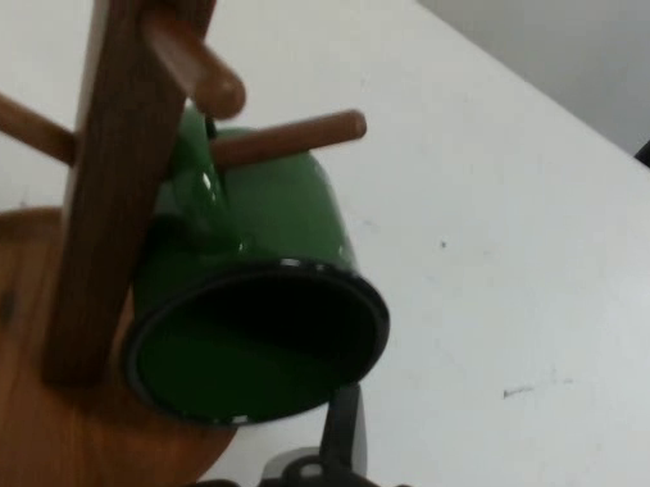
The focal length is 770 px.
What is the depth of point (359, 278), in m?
0.263
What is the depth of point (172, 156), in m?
0.237
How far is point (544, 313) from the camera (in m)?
0.472
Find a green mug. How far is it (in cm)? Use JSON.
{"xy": [260, 317], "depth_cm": 32.4}
